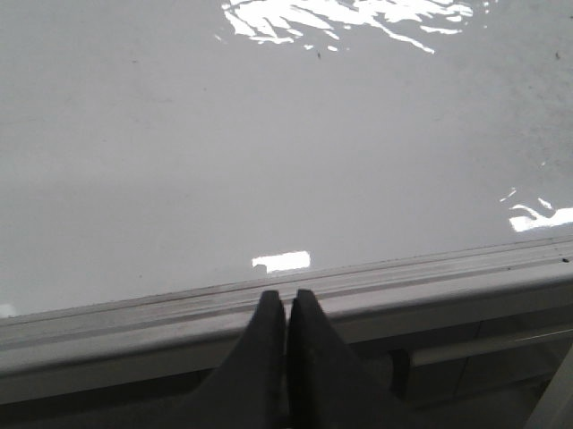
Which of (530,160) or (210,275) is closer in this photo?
(210,275)

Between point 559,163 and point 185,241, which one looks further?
point 559,163

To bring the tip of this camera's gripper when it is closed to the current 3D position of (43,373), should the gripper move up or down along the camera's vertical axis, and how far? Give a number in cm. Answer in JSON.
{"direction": "down", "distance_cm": 3.0}

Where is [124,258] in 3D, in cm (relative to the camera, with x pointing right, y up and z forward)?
(-6.4, -2.4, 17.3)

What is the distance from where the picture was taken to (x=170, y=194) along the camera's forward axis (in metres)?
0.179

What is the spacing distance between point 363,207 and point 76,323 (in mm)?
120

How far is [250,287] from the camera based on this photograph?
0.176 m

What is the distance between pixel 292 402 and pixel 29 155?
0.460 feet

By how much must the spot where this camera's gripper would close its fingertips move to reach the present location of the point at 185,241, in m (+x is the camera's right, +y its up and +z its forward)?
(-0.040, 0.015, 0.061)

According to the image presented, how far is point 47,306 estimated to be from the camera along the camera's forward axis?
0.545ft

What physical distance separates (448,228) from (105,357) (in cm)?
14.7

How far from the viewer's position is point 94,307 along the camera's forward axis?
0.549 ft

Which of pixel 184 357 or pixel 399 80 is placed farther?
pixel 399 80

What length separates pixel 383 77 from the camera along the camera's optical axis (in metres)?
0.197

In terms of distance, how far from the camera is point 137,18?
0.602 ft

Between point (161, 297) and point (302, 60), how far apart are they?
11.5 cm

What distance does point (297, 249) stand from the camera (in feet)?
0.601

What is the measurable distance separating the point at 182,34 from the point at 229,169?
60 millimetres

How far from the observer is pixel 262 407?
0.065 metres

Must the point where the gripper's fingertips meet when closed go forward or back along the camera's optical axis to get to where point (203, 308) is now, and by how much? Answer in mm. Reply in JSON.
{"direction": "forward", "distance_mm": 53}

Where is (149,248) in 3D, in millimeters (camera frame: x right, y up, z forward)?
(-55, -20, 175)

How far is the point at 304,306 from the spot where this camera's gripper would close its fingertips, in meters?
0.018

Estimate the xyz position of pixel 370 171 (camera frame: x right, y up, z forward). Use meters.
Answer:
(0.036, 0.011, 0.192)

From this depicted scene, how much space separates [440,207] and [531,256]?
0.045 m

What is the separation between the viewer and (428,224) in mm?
193
